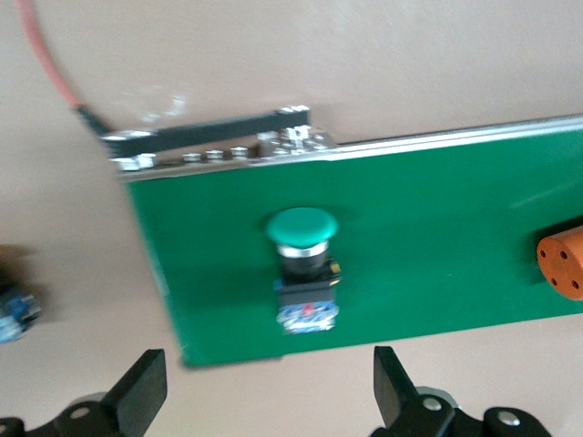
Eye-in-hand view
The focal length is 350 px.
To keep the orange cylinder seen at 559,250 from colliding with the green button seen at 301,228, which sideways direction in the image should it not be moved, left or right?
left
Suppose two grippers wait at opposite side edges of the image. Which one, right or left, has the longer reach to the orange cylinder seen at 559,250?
left
